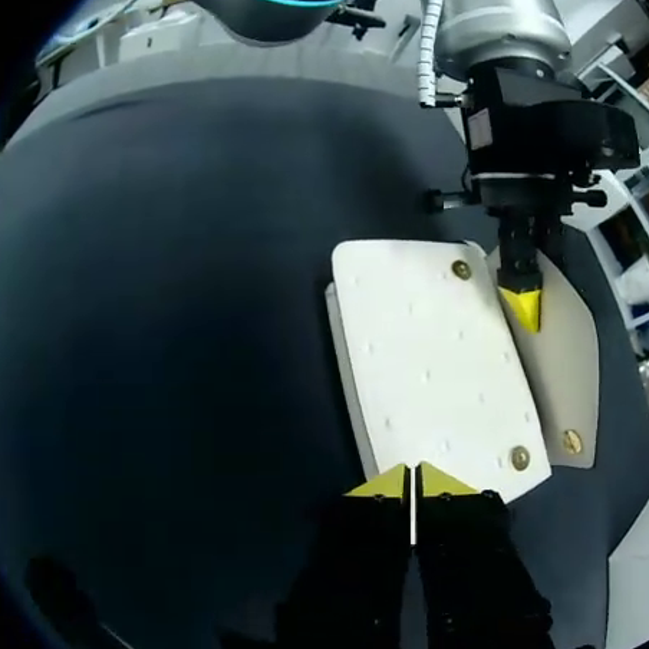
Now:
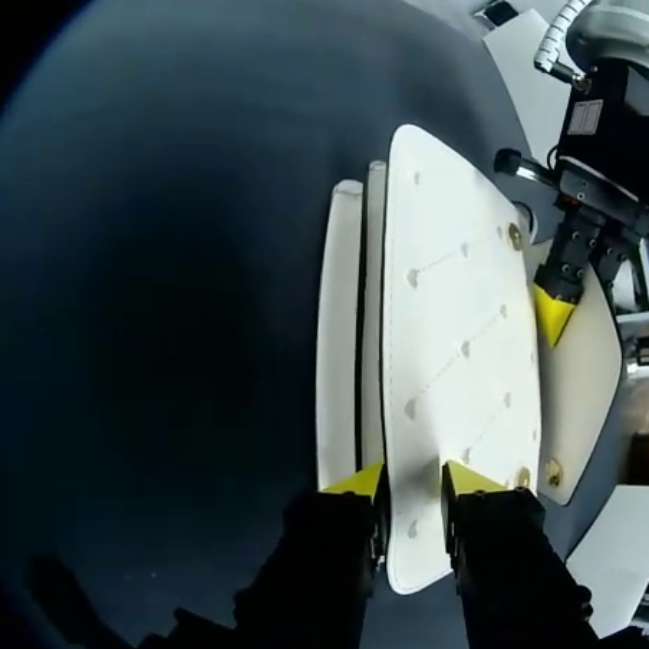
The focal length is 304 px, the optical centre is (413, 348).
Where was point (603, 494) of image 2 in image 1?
[647, 486]
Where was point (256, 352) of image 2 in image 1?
[283, 399]
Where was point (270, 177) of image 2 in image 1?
[273, 284]
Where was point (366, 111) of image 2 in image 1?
[333, 212]
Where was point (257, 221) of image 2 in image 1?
[271, 316]
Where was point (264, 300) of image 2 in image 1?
[284, 366]
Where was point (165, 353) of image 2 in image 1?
[225, 405]
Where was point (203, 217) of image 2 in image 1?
[235, 319]
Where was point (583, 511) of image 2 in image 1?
[621, 508]
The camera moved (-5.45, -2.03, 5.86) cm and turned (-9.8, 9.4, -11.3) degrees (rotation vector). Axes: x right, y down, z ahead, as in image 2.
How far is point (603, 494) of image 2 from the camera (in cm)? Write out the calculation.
In image 1: (647, 486)
Lens distortion: too large to triangulate
Depth by eye ~ 45.4 cm
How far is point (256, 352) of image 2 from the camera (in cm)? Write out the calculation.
In image 1: (283, 399)
Lens distortion: too large to triangulate
Depth by eye ~ 12.4 cm
